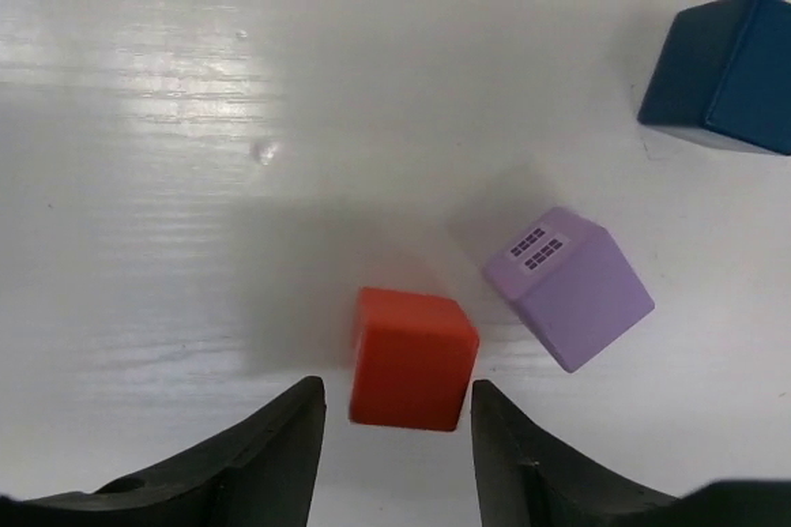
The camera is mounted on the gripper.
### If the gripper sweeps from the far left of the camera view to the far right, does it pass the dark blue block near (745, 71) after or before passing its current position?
After.

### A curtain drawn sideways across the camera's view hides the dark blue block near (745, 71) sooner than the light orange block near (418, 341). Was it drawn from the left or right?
Right.

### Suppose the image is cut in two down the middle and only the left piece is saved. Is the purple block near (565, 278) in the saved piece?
No.

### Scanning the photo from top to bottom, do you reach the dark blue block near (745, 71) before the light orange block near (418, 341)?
Yes.

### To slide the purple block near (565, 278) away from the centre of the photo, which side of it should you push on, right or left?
Left.

